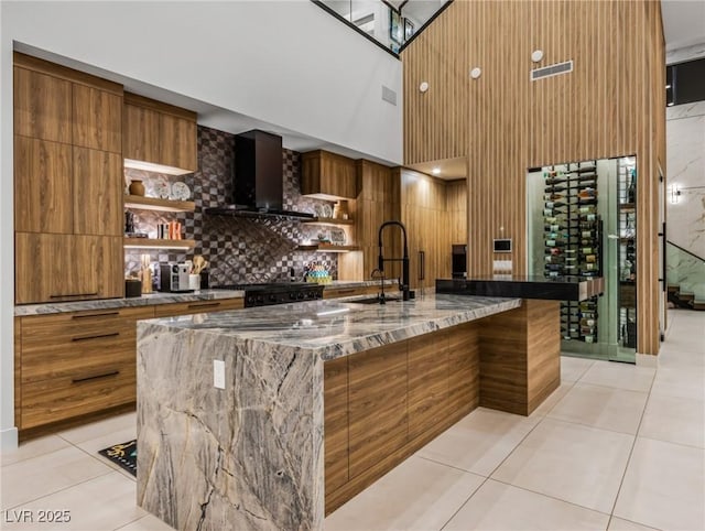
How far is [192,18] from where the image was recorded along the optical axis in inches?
161

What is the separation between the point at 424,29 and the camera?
6.88 meters

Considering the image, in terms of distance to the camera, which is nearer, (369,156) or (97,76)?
(97,76)

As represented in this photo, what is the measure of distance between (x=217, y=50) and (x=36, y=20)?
5.16 ft

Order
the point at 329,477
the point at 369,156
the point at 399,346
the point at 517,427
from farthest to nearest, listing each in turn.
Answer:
the point at 369,156 → the point at 517,427 → the point at 399,346 → the point at 329,477

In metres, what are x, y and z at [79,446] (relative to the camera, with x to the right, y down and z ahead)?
(-1.83, 1.22, 2.96)

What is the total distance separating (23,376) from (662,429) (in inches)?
176

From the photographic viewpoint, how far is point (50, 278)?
10.6ft

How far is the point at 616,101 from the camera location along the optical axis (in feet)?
17.3

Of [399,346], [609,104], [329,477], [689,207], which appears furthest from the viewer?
[689,207]

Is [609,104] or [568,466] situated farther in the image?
[609,104]

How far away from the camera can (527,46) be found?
5.91 m

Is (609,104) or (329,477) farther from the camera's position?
(609,104)

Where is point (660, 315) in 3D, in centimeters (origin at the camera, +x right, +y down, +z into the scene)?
(413, 67, 592)

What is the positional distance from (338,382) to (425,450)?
41.8 inches

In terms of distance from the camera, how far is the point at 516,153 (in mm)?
6020

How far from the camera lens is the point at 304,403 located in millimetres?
1530

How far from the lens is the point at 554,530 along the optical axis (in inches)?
77.4

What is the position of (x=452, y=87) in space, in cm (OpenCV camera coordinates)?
(148, -265, 657)

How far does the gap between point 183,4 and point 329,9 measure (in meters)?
2.15

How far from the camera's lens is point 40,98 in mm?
3207

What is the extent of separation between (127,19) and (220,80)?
96 centimetres

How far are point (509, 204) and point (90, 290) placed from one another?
509cm
